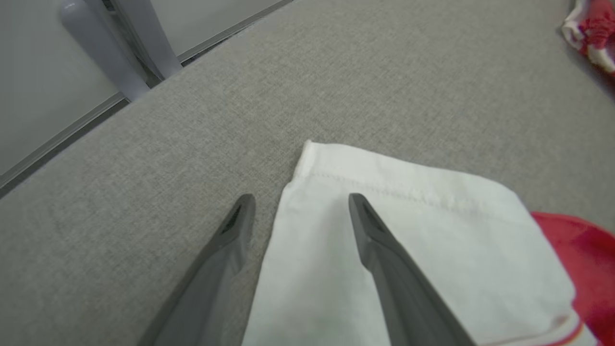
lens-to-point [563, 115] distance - 0.18 m
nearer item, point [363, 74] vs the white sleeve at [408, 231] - the white sleeve at [408, 231]
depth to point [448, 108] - 0.15 m
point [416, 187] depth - 0.13 m
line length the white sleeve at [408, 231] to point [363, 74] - 0.10 m
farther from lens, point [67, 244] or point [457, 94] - point [457, 94]
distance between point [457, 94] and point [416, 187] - 0.08 m
